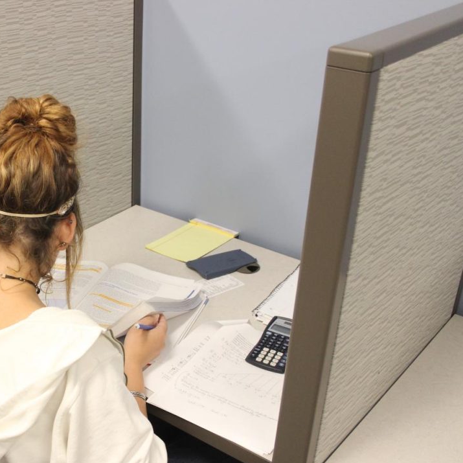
The distance from the camera to the necklace comes out to 6 ft.
The beaded headband sits 6 ft from the camera.
In this photo, of the open textbook near (133, 295) and point (46, 234), the more distant one is the open textbook near (133, 295).
Seen from the camera, point (125, 224) lies at a depth of 8 ft.
Point (136, 251) is at a depth of 8 ft.
